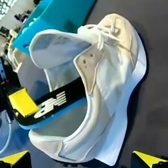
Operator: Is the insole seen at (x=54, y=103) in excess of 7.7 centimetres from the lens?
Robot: Yes.
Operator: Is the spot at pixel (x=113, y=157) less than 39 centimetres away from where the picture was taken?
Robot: Yes.
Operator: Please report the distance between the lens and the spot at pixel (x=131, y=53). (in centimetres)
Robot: 20.4
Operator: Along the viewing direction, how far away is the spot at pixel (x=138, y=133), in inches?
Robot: 7.2
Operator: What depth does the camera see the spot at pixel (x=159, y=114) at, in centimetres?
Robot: 17.2
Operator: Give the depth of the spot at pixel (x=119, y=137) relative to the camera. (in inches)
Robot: 7.3
